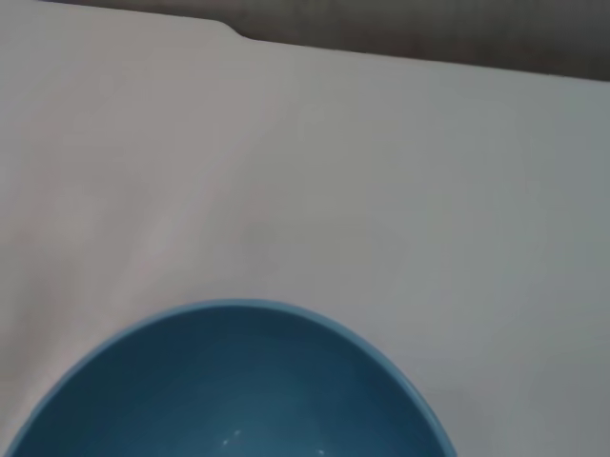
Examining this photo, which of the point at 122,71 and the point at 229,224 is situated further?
the point at 122,71

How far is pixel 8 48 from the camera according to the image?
553 mm

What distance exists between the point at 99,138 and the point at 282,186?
16.2 centimetres

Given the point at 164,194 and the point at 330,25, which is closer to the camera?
the point at 164,194

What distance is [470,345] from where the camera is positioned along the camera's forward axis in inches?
12.34

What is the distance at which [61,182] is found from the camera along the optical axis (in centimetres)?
43.0

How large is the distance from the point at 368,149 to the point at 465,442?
21.1cm

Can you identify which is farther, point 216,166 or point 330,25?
point 330,25

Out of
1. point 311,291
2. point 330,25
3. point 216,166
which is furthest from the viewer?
point 330,25

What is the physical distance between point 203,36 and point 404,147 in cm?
24.2

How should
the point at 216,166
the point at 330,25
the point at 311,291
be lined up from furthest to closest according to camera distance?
the point at 330,25 > the point at 216,166 > the point at 311,291

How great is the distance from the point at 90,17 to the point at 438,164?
1.296 ft

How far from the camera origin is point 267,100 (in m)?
0.467

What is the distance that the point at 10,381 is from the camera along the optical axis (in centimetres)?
34.0

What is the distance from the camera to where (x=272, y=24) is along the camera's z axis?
0.561 m

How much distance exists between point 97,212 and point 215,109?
127 mm

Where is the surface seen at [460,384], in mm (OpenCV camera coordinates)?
(77, 80, 301)

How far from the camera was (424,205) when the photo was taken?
1.236 ft

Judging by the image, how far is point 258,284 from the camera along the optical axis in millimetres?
353

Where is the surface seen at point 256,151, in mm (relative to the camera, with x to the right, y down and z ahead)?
(-41, -58, 428)

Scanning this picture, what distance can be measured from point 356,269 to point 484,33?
9.86 inches

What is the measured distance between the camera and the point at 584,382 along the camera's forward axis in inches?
11.59

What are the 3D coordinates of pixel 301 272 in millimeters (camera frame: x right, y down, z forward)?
(-6, 26, 354)
